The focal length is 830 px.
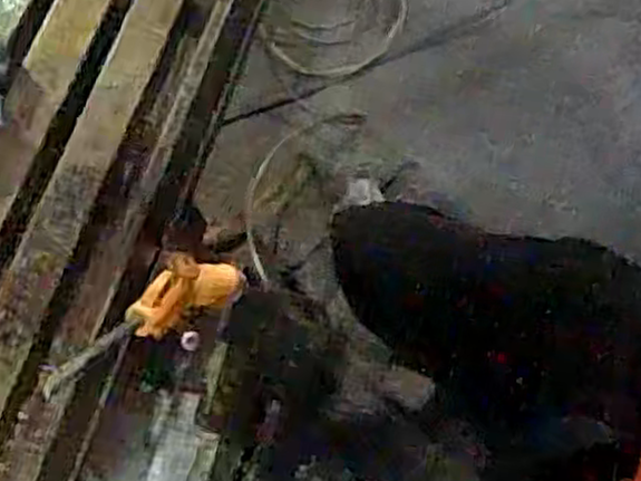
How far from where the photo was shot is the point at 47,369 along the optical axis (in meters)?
0.47

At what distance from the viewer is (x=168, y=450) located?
1.972 feet

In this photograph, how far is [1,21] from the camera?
52.8 cm

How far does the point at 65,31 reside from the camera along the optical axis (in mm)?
508

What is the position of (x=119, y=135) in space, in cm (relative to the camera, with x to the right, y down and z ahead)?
(-11.8, -6.4, 49.3)

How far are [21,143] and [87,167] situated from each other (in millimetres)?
46

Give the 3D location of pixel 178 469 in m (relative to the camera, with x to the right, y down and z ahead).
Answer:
(-0.095, 0.152, 0.601)

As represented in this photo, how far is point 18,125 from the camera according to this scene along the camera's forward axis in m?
0.50

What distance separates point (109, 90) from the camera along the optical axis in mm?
490

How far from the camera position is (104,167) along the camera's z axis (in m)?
0.49

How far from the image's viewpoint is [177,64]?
51.7 cm

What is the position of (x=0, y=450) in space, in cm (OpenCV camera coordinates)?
(-16.2, 10.4, 45.3)

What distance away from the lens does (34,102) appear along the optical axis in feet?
1.65

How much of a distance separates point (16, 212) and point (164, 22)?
0.14 meters
